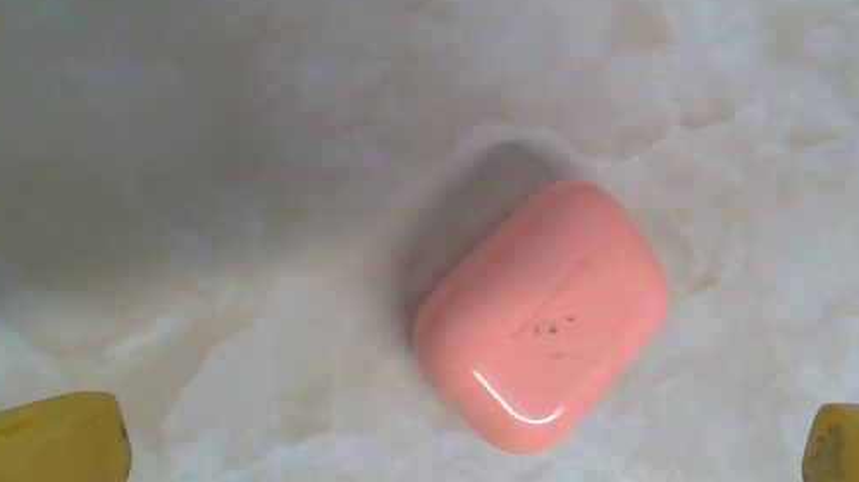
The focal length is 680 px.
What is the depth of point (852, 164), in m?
0.209
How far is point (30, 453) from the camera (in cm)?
7.3
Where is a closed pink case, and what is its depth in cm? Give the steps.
Position in the image: (543, 315)
Endpoints: (454, 407), (635, 226)
Apparent span = √((635 − 454)² + (407 − 226)²) = 256 px
Real span ≈ 5.8 cm
Distance from the camera = focal length × real span ÷ apparent span = 680 × 5.8 ÷ 256 = 15.4 cm
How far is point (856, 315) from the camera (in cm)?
20.6
